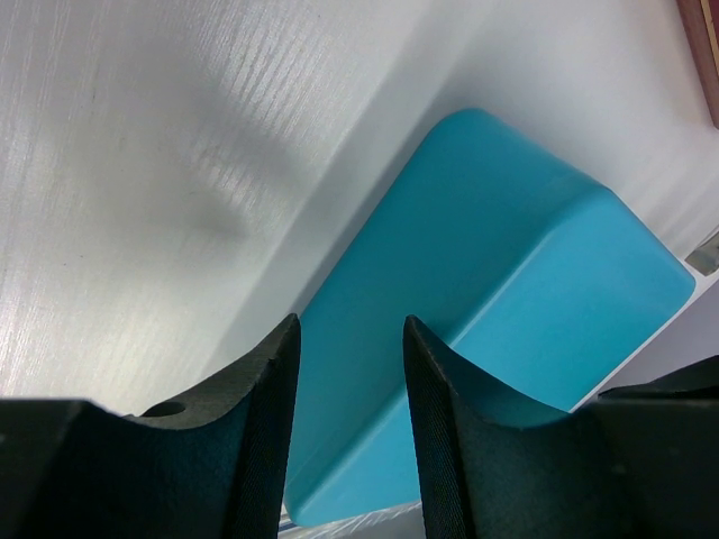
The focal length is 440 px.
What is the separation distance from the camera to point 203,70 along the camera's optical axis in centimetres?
11.4

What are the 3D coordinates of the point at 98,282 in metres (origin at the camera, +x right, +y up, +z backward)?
(-0.083, -0.003, -0.138)

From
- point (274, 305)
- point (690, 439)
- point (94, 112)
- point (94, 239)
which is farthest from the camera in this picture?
point (274, 305)

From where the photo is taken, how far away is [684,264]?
1.544 feet

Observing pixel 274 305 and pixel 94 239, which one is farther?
pixel 274 305

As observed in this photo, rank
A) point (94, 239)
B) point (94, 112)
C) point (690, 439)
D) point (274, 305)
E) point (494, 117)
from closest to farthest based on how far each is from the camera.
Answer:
point (690, 439) < point (94, 112) < point (94, 239) < point (494, 117) < point (274, 305)

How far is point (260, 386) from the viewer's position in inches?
3.42

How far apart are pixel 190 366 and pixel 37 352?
0.183 ft

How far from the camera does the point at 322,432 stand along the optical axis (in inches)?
6.95

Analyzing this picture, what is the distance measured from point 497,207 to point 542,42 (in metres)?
0.077

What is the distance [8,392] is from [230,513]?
127mm

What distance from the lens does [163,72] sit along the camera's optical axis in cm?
11.0

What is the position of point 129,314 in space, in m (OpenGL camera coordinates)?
(-0.080, -0.015, -0.152)

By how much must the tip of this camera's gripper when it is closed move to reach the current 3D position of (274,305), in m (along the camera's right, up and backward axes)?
(-0.033, 0.004, -0.038)

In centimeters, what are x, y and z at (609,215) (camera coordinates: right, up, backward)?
(7.6, 1.7, -13.4)

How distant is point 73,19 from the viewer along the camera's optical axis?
0.095 meters

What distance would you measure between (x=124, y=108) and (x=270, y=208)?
0.180ft

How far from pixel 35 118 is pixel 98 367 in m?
0.094

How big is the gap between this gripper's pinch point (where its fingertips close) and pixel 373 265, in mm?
33

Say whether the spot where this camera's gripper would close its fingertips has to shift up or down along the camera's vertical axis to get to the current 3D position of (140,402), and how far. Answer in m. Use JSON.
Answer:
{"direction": "down", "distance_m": 0.037}

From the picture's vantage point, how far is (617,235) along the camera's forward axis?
0.474 ft

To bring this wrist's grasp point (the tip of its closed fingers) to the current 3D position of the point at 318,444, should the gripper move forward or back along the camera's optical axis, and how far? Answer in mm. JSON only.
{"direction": "forward", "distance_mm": 29}

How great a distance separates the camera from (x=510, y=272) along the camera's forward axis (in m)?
0.133

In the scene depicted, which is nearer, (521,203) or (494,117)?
(521,203)

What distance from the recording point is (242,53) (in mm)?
116

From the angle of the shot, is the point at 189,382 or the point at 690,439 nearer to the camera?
the point at 690,439

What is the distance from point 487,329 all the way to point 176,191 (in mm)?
107
